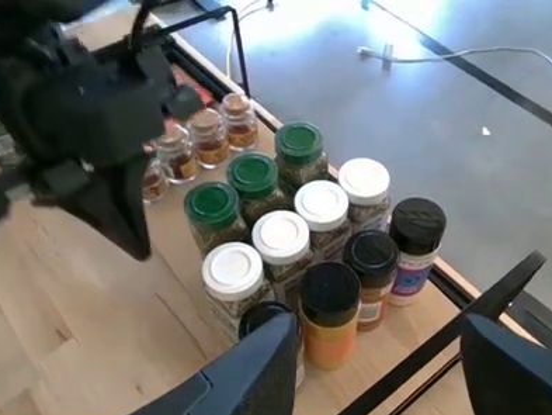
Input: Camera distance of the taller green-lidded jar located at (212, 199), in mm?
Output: The depth is 378 millimetres.
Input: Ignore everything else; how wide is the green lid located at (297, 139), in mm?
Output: It measures about 42 millimetres.
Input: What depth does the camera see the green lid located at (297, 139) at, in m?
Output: 0.413 metres.
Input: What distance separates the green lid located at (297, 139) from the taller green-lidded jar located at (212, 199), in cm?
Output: Somewhere around 9.5 centimetres.
